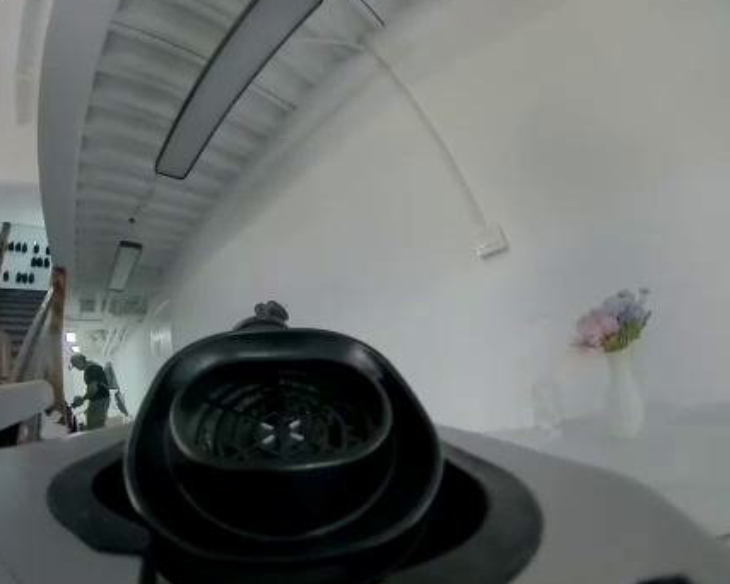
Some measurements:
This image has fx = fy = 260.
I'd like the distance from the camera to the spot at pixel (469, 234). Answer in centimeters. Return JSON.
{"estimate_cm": 88.8}
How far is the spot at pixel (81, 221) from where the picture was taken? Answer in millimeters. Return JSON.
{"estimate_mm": 1406}
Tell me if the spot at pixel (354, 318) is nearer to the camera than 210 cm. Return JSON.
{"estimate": true}
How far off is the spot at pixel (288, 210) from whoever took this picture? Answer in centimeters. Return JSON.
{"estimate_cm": 140.6}
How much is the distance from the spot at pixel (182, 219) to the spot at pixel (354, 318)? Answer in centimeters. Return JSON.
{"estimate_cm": 213.3}
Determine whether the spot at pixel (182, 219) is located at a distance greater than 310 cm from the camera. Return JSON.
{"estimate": false}
